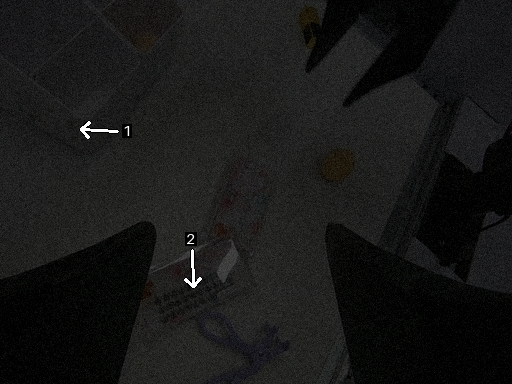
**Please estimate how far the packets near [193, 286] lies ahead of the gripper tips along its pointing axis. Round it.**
Looks like 0.05 meters.

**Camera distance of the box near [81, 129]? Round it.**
Approximately 0.28 meters.

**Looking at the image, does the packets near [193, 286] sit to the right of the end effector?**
No.

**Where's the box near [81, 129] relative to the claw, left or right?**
Hmm, left.

